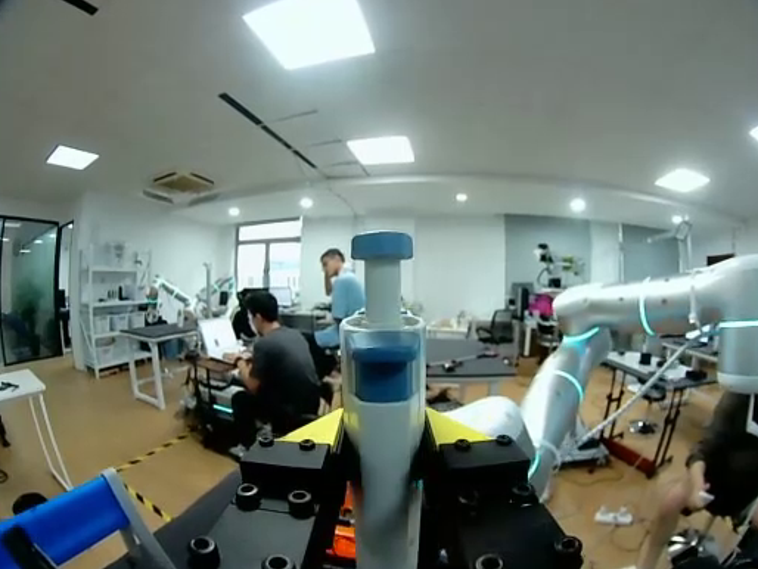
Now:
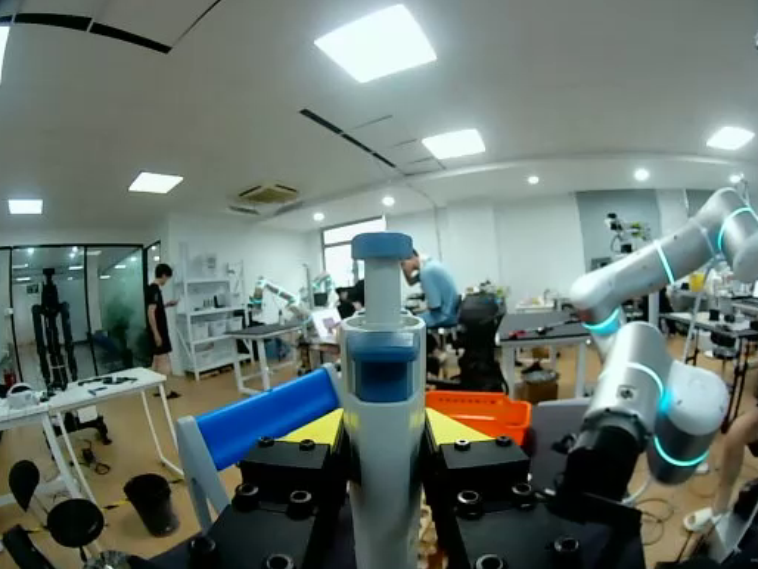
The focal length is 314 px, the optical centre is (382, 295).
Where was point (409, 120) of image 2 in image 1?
[335, 118]
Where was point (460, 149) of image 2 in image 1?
[387, 156]
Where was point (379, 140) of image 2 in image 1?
[301, 137]
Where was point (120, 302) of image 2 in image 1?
[30, 283]
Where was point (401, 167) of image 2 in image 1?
[322, 168]
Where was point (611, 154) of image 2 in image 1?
[549, 180]
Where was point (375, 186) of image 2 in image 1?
[293, 186]
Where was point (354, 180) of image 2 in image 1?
[272, 177]
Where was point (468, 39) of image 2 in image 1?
[415, 35]
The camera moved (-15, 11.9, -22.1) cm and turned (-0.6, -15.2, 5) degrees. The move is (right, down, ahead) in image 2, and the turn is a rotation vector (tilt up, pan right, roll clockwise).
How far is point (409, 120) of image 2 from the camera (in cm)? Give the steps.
Match in image 1: (335, 118)
Lens distortion: too large to triangulate
Depth ≈ 258.0 cm
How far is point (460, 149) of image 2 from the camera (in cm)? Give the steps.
Match in image 1: (387, 156)
Lens distortion: too large to triangulate
Depth ≈ 319.1 cm
